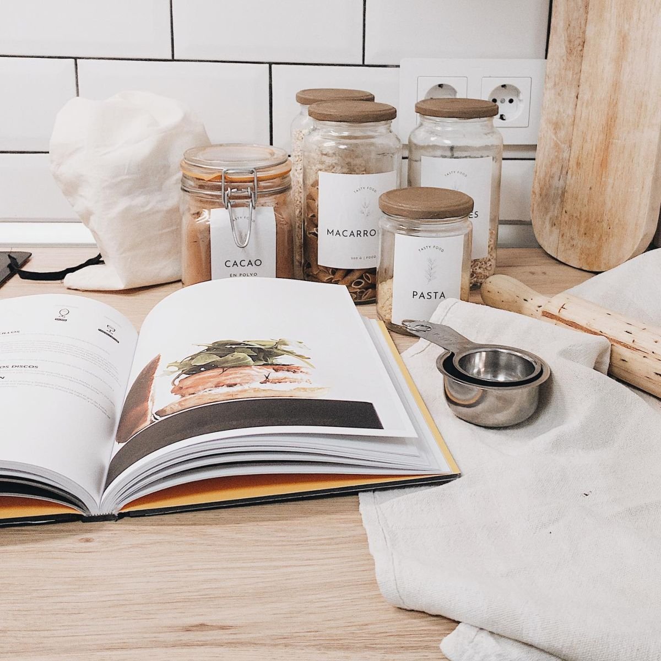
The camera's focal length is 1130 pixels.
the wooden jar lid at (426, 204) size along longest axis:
8.6 cm.
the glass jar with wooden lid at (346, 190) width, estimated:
9.3 cm.
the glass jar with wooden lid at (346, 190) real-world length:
20.0 cm.
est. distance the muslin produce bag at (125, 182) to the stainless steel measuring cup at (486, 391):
47.9 cm.
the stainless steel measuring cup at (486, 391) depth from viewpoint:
88.4 cm.
